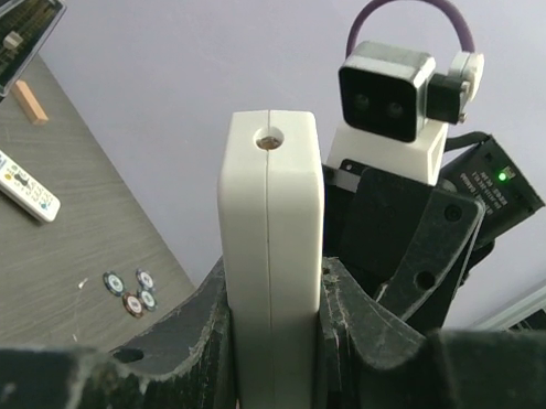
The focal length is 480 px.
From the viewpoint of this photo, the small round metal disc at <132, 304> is 67.4 centimetres away.
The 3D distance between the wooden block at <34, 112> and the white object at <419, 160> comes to 68.1 centimetres.
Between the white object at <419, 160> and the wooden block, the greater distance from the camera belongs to the wooden block.
